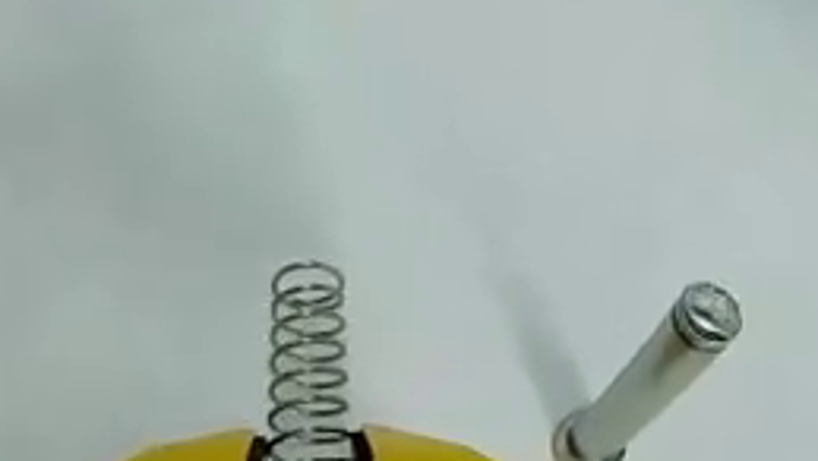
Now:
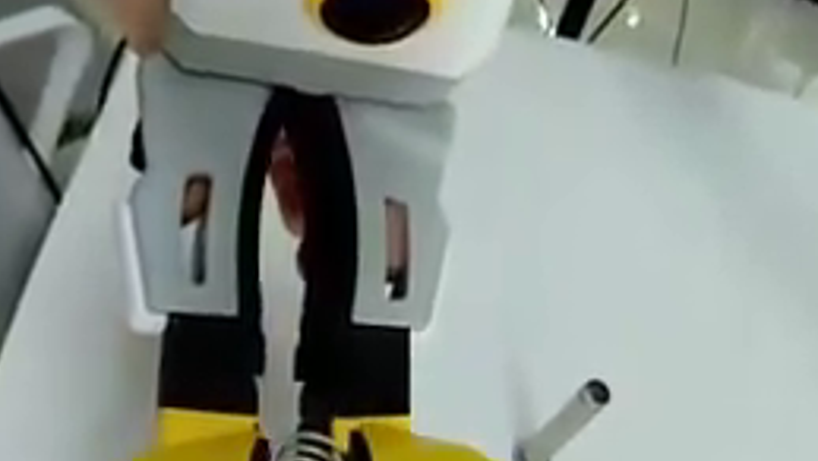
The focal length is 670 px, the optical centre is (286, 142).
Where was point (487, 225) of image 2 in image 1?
[397, 53]
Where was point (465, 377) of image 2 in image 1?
[431, 315]
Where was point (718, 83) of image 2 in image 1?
out of view
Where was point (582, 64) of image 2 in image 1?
out of view
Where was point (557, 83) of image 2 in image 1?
out of view
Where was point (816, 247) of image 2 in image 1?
out of view
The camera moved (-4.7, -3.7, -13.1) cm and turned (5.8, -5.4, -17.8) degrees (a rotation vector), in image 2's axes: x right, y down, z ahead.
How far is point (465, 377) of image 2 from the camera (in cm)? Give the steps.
Same point in image 1: (431, 315)
Lens distortion: too large to triangulate
Depth by eye ≈ 27.3 cm
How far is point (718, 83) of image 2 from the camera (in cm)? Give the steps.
Same point in image 1: out of view, so can't triangulate
Depth by eye ≈ 55.6 cm
